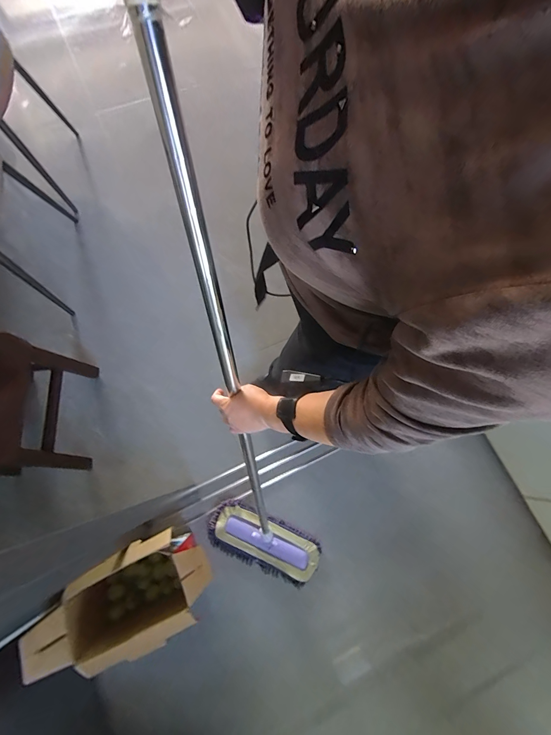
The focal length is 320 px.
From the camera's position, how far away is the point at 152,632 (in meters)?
0.804

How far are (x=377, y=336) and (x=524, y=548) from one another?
160.8cm

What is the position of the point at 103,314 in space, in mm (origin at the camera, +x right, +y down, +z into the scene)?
(-708, -219, 1318)

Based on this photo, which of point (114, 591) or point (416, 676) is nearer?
point (114, 591)

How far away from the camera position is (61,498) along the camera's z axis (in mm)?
1107

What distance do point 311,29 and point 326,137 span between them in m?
0.069

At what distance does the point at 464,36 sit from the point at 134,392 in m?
1.289

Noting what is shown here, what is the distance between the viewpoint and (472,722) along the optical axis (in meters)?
1.109

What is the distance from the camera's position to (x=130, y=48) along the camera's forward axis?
5.402 feet

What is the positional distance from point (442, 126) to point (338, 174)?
6.6 cm

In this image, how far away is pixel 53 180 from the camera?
133.4 cm

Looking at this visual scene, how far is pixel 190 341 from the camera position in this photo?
4.288ft

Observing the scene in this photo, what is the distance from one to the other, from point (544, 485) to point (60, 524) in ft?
5.394

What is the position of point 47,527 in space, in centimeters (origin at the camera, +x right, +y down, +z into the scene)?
(-75.5, 52.9, 105.7)

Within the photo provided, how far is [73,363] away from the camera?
3.397 ft

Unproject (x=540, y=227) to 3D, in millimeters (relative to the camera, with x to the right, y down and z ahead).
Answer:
(107, -57, 130)

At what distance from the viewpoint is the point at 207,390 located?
49.63 inches

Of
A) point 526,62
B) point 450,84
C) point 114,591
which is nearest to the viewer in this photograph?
point 526,62

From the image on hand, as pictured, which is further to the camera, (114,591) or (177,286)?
(177,286)

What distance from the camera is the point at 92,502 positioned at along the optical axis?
3.789ft

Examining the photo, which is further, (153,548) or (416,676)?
(416,676)

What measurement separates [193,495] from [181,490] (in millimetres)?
46

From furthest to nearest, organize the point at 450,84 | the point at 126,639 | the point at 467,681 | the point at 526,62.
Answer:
the point at 467,681
the point at 126,639
the point at 450,84
the point at 526,62
